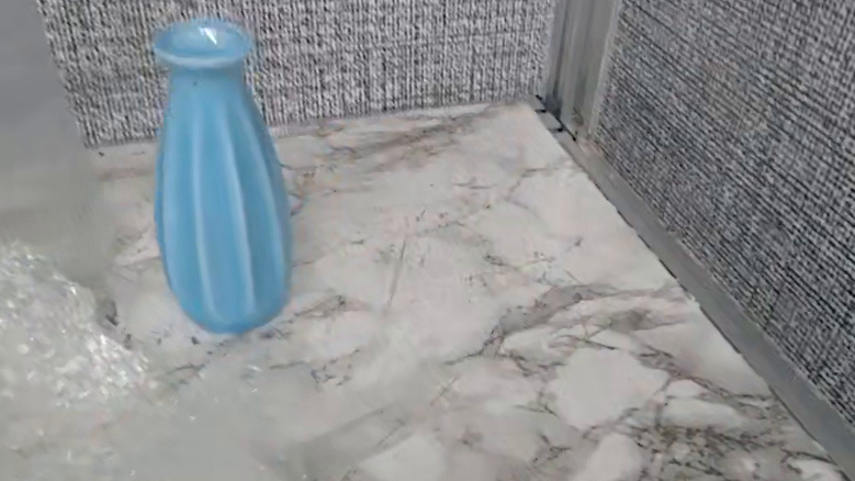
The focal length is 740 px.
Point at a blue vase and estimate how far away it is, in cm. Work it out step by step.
Pixel: (225, 241)
Opposite edges: (200, 18), (235, 331)
Span in pixels = sqrt((235 - 200)**2 + (331 - 18)**2) = 315 px
Actual span ~ 12.8 cm
Distance from the camera = focal length * actual span / span in pixels = 740 * 12.8 / 315 = 30.1 cm
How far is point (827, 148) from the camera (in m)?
0.391
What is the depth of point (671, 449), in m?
0.319
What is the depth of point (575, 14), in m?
0.564
